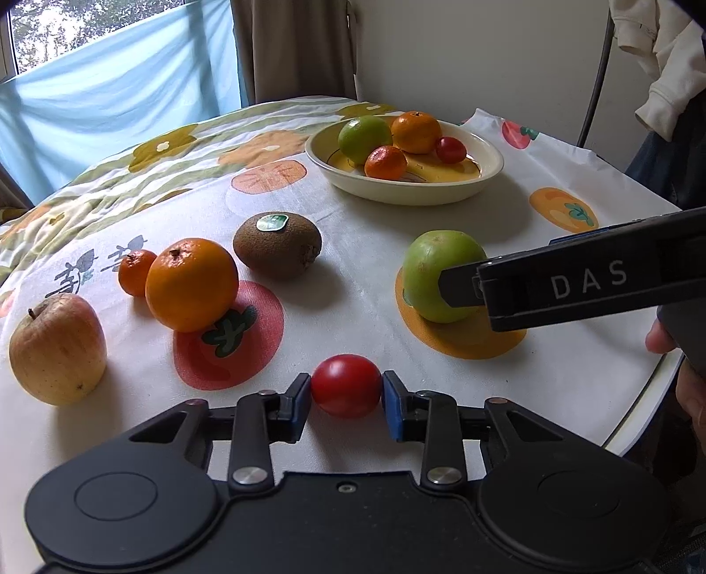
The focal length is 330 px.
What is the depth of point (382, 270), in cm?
22.7
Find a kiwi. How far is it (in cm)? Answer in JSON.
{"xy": [280, 252], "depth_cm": 20.1}
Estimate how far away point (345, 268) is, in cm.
22.9
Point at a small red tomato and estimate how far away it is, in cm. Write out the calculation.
Location: (347, 383)
Edges: (346, 354), (346, 417)
Apparent span = 417 - 354 = 63 px
Actual span: about 2.8 cm
Depth = focal length * actual span / apparent span = 330 * 2.8 / 63 = 14.7 cm
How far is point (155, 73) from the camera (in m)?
1.016
